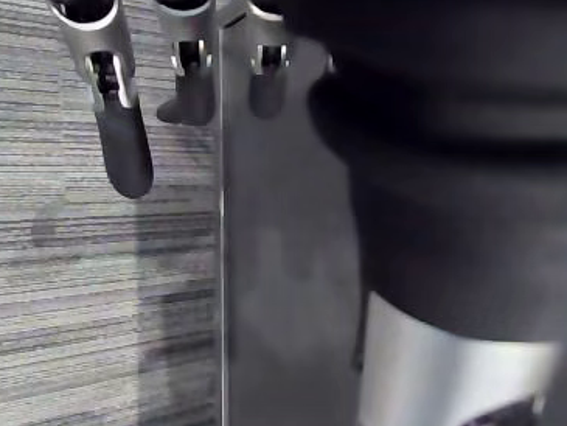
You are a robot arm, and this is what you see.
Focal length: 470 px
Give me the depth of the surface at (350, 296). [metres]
about 0.326 m
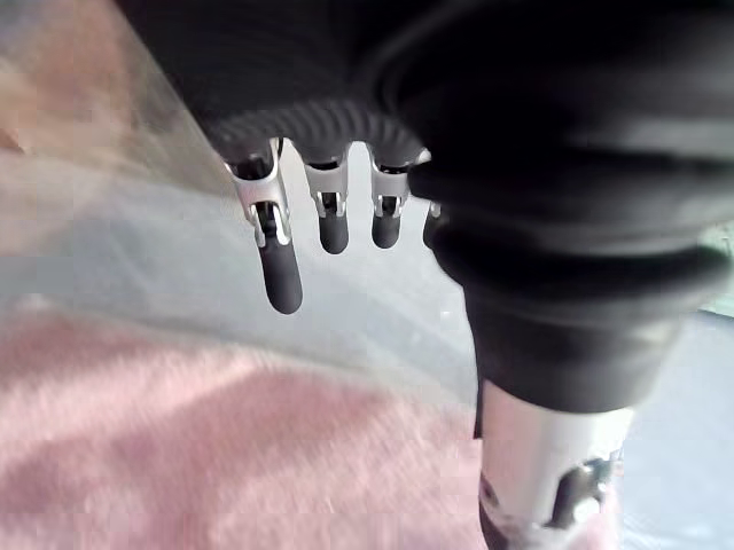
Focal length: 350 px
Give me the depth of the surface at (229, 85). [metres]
about 0.070 m
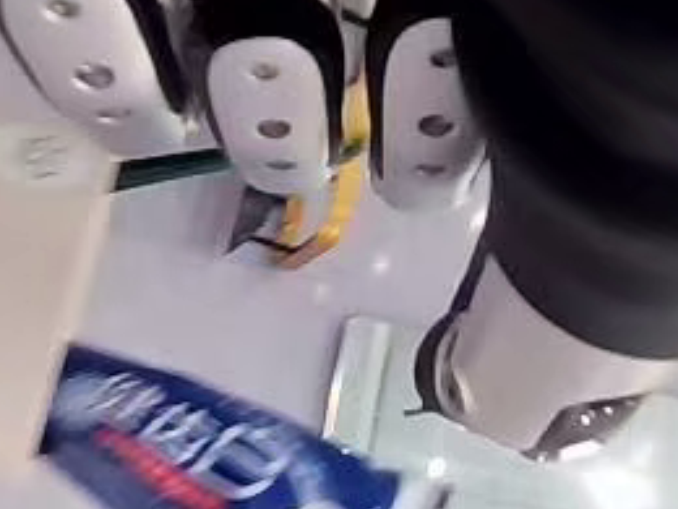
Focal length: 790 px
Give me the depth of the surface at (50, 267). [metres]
about 0.175 m
